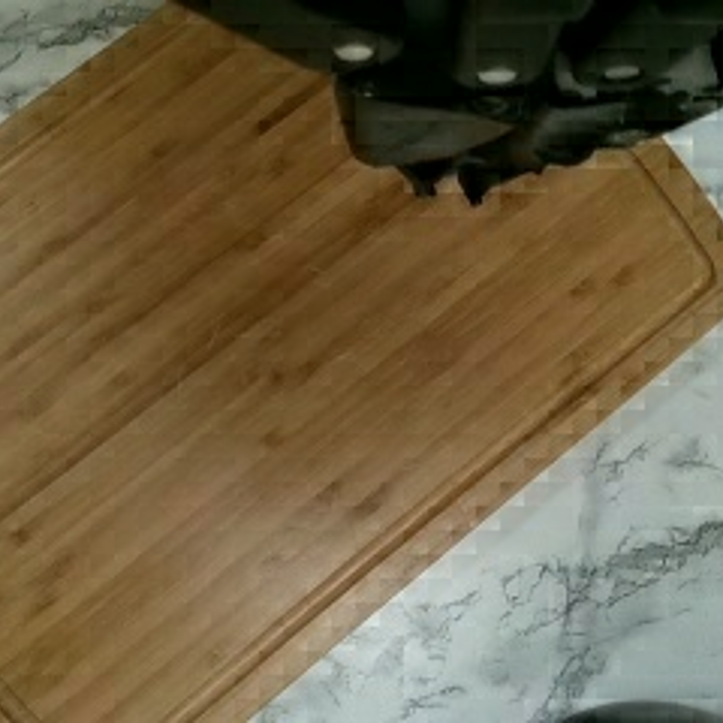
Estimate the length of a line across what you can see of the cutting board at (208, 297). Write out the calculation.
True span ≈ 29.6 cm
Edges: (51, 88), (416, 574)
Span in pixels = √((416 − 51)² + (574 − 88)²) = 608 px
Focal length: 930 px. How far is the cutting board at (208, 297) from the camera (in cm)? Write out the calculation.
Depth = focal length × true span / span in pixels = 930 × 29.6 / 608 = 45.3 cm
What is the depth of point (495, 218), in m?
0.446
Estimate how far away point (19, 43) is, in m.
0.475
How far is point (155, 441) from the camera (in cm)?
42.8
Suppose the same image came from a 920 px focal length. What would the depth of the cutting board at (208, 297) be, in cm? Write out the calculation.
Depth = focal length × true span / span in pixels = 920 × 29.6 / 608 = 44.8 cm
